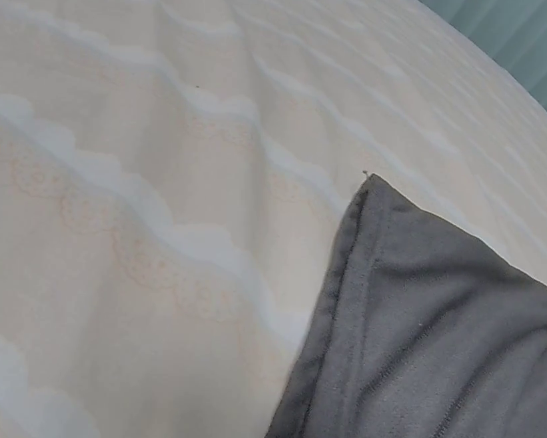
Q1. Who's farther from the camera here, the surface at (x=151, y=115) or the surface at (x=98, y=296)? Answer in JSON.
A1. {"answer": "surface at (x=151, y=115)"}

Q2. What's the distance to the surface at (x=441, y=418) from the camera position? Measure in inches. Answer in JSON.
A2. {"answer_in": 4.4}

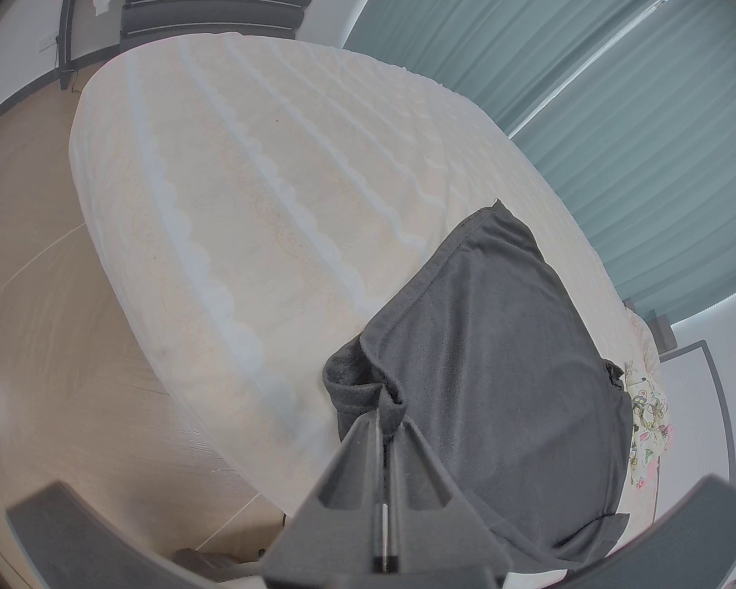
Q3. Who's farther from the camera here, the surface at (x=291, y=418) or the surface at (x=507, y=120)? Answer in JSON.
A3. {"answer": "surface at (x=507, y=120)"}

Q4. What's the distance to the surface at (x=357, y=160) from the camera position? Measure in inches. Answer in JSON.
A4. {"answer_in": 8.8}

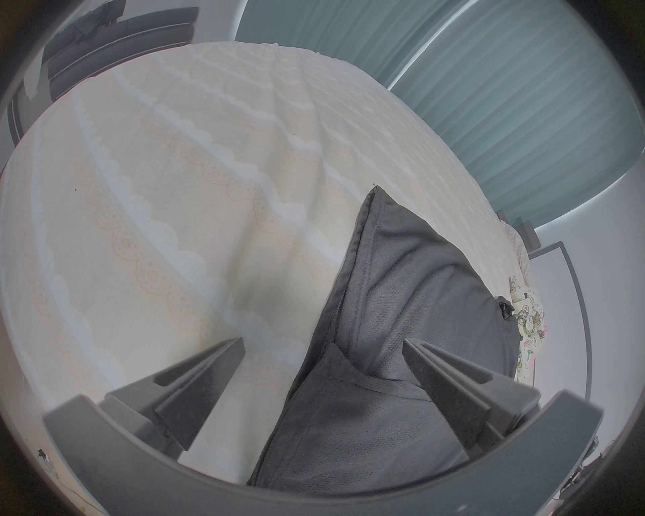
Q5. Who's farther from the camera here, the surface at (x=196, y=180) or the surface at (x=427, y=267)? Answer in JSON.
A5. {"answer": "surface at (x=427, y=267)"}

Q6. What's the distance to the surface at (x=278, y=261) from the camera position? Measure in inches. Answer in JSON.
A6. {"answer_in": 4.4}

